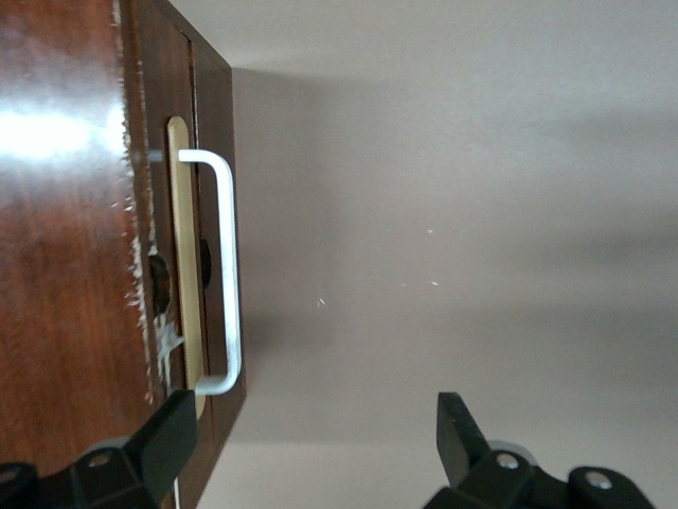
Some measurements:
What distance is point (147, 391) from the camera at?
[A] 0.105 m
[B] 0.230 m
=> B
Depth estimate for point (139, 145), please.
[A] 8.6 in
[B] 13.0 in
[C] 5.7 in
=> A
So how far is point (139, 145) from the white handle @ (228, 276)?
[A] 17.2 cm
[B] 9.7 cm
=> B
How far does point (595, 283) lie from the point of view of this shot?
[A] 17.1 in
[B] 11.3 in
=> A
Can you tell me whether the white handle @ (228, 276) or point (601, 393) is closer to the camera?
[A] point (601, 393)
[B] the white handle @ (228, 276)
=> B
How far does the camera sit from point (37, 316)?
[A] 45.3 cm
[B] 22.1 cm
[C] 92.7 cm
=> B
